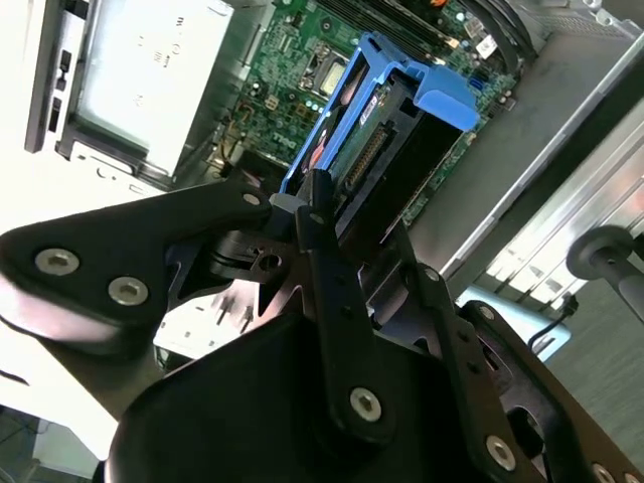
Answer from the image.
Input: the depth at the surface at column 479, row 24? Report lengths in mm.
Output: 319 millimeters
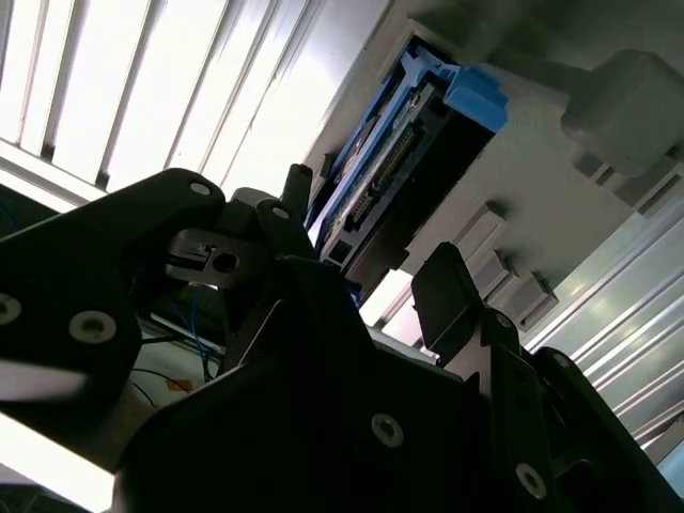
Input: the depth at the surface at column 580, row 51? Report lengths in mm.
Output: 235 millimeters
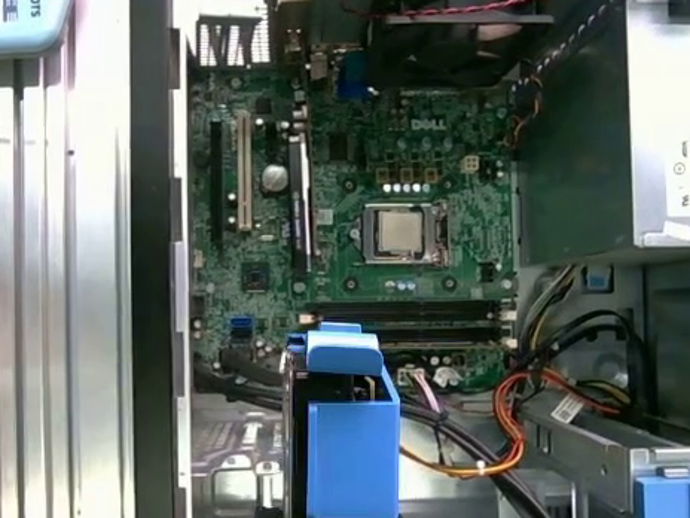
Input: the depth at the surface at column 671, row 337? Report lengths in mm.
Output: 442 millimeters
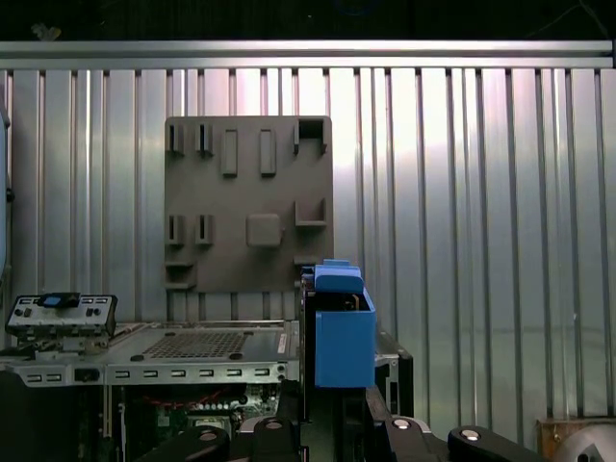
Input: the depth at the surface at column 570, row 327? Report lengths in mm.
Output: 487 millimeters
